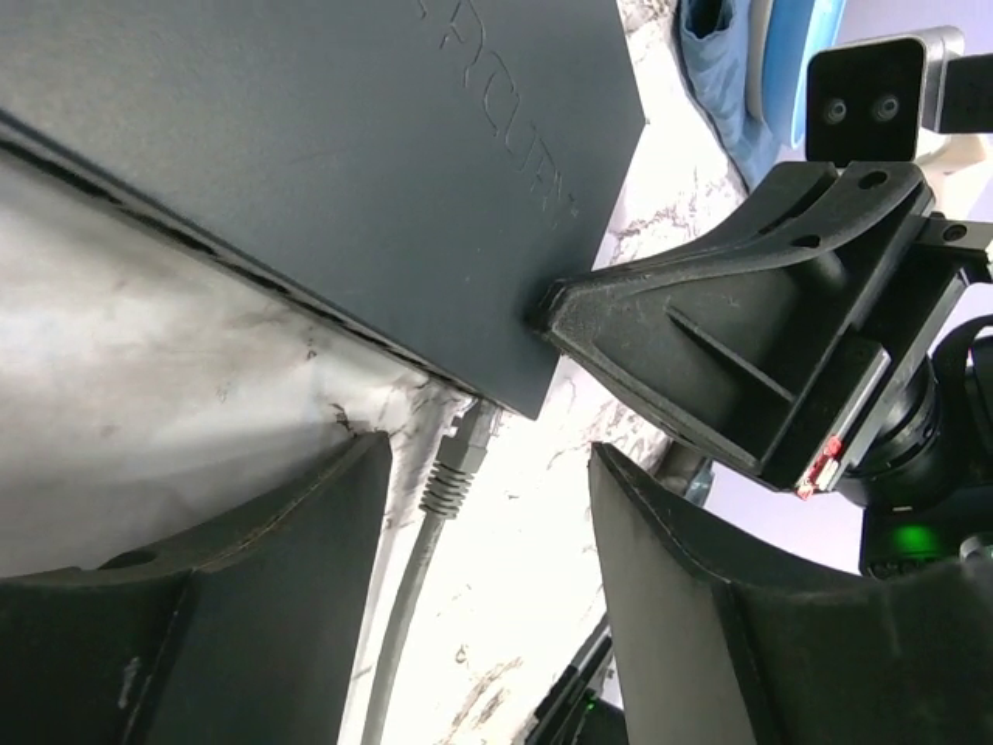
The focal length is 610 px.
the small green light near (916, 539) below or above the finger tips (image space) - below
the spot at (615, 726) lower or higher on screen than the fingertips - lower
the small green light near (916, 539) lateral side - right
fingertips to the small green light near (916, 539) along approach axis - 2.4 centimeters
